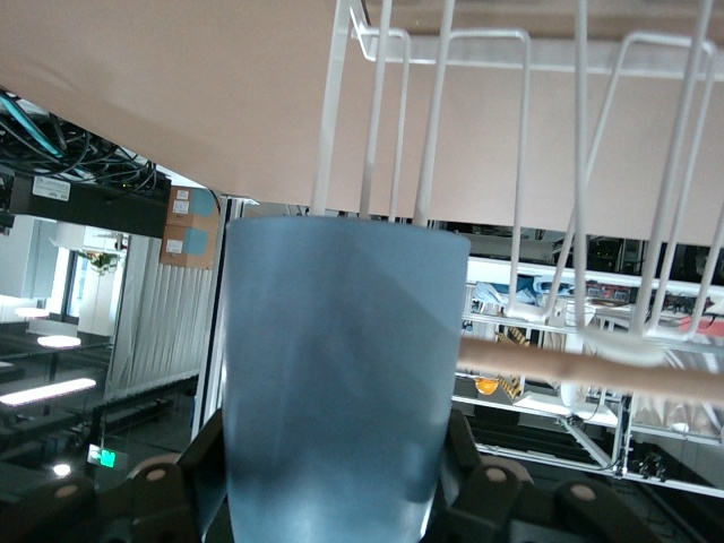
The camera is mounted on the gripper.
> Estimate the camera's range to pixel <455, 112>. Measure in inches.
Estimated at 14.0 in.
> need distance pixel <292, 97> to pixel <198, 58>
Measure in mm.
About 79 mm, straight-line.
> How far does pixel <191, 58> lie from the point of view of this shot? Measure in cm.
32.2 cm, roughly.
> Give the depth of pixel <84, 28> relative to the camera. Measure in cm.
Approximately 30.1 cm.
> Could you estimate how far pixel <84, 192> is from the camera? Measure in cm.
Its depth is about 73.7 cm.
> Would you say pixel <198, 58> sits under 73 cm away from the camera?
yes
